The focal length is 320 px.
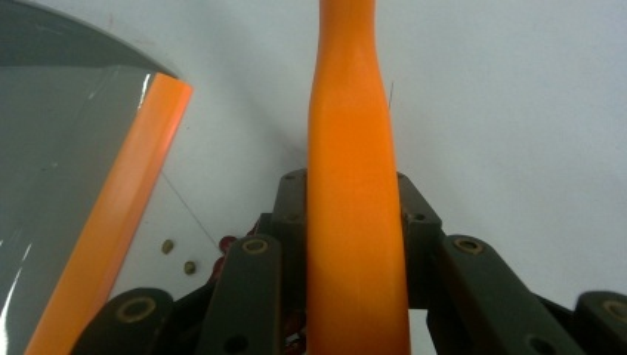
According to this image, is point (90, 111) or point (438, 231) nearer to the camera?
point (438, 231)

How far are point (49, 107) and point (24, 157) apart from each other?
0.03m

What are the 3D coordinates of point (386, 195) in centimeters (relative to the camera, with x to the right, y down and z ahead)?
(1.8, 0.5, 7.9)

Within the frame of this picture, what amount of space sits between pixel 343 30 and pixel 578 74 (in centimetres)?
16.1

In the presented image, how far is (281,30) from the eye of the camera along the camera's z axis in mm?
169

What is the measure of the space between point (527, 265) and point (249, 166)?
133 millimetres

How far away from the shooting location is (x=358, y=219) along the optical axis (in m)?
0.08

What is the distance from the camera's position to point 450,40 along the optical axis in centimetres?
17.6

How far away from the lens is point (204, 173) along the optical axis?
144 millimetres

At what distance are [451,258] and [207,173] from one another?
0.360ft

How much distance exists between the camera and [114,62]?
156 millimetres

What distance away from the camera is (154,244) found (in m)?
0.13

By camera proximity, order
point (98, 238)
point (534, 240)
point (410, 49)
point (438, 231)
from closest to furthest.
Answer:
1. point (438, 231)
2. point (98, 238)
3. point (534, 240)
4. point (410, 49)

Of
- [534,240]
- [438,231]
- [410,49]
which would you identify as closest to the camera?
[438,231]

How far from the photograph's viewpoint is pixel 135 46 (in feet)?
0.52

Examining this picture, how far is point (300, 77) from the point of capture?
162 mm

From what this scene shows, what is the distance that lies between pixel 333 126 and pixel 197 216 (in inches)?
3.24

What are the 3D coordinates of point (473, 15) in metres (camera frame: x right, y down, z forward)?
(0.092, -0.092, 0.182)

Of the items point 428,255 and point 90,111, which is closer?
point 428,255

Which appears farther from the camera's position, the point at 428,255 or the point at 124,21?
the point at 124,21

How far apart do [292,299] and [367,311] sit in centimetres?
1.9

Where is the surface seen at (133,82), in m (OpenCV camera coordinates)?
(-0.086, -0.046, 0.154)

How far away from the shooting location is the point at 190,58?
16.0 cm
